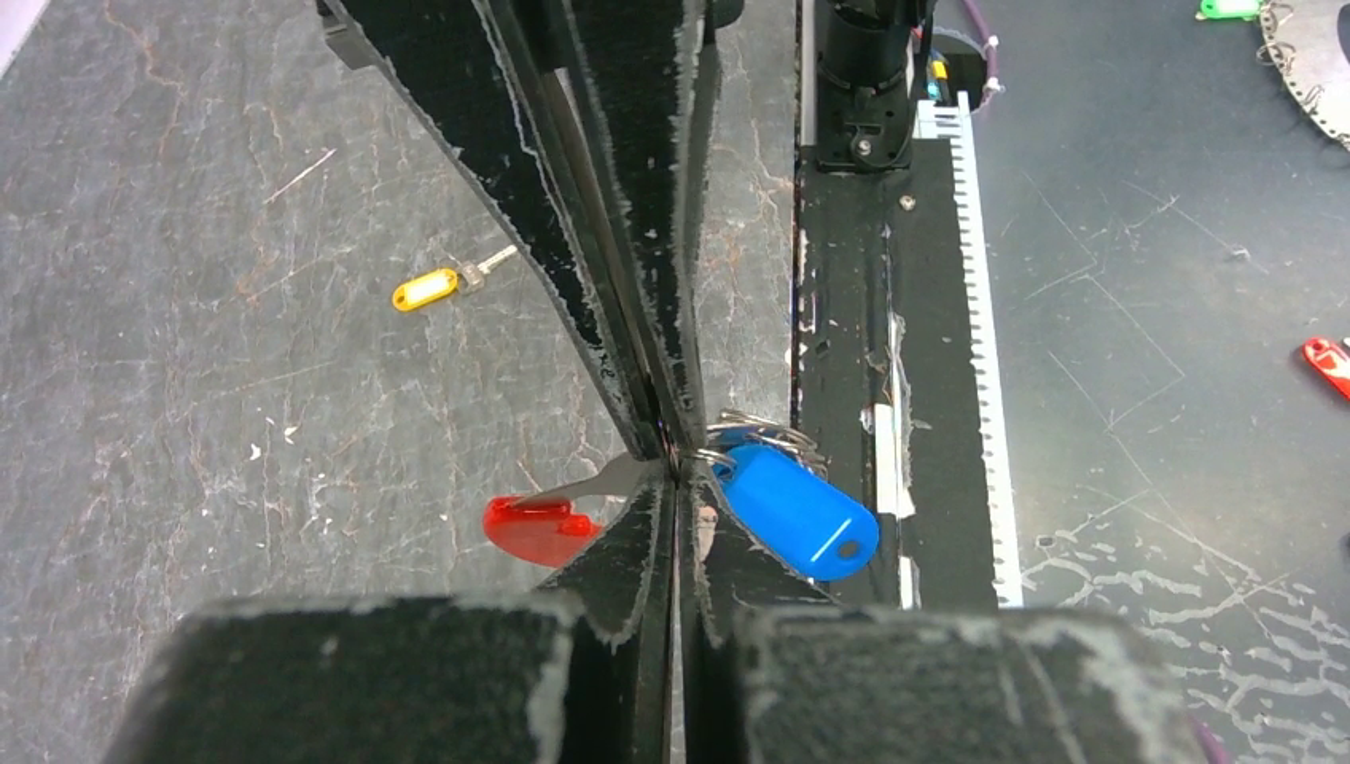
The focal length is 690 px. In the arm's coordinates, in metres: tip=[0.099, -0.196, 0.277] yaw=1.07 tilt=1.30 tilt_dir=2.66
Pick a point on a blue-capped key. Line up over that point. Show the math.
Blue-capped key: pixel (803, 518)
Going straight down, the gripper lands at: (676, 470)
Gap right in the picture: about 0.027 m
Gap up in the picture: about -0.008 m
Picture right, in the arm's axes = (cos(yaw), sin(yaw)) = (cos(1.07), sin(1.07)) = (0.480, 0.877)
Picture up, in the arm's axes = (-sin(yaw), cos(yaw)) = (-0.877, 0.480)
Move = gap right * picture right + gap up * picture up = 0.027 * (0.480, 0.877) + (-0.008) * (-0.877, 0.480) = (0.020, 0.020) m
Goal = tip + move = (0.099, -0.196) + (0.020, 0.020) = (0.119, -0.176) m
Distance to move = sqrt(0.020^2 + 0.020^2) = 0.028 m
Lined up to begin with (within 0.02 m)? 0.028 >= 0.02, so no
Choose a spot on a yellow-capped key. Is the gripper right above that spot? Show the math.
Yellow-capped key: pixel (429, 287)
Going straight down, the gripper lands at: (676, 470)
Gap right in the picture: about -0.201 m
Gap up in the picture: about 0.218 m
Picture right, in the arm's axes = (cos(yaw), sin(yaw)) = (cos(1.07), sin(1.07)) = (0.480, 0.877)
Picture up, in the arm's axes = (-sin(yaw), cos(yaw)) = (-0.877, 0.480)
Move = gap right * picture right + gap up * picture up = -0.201 * (0.480, 0.877) + 0.218 * (-0.877, 0.480) = (-0.288, -0.072) m
Goal = tip + move = (0.099, -0.196) + (-0.288, -0.072) = (-0.189, -0.268) m
Distance to move = sqrt((-0.288)^2 + (-0.072)^2) = 0.297 m
Lined up (within 0.02 m)? 0.297 >= 0.02, so no
